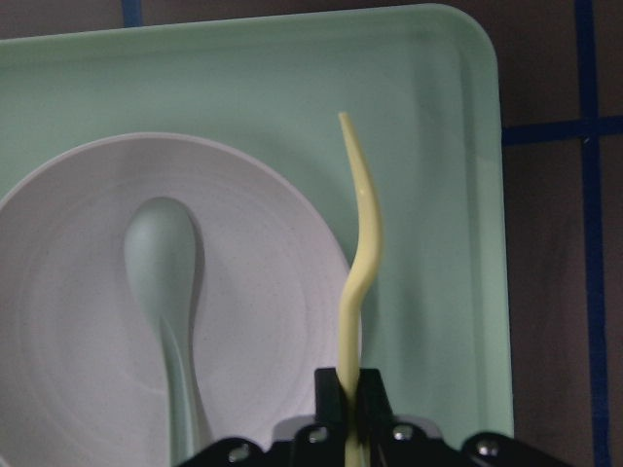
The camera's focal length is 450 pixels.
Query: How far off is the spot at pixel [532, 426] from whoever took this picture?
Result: 25.3 cm.
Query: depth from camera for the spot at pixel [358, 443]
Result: 14.5 cm.
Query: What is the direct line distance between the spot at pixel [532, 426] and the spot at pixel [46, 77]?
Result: 32.9 cm.
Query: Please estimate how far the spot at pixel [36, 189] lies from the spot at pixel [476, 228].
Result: 22.5 cm.
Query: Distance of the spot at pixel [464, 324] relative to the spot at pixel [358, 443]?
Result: 12.6 cm.
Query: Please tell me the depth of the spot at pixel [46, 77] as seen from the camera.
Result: 24.1 cm.
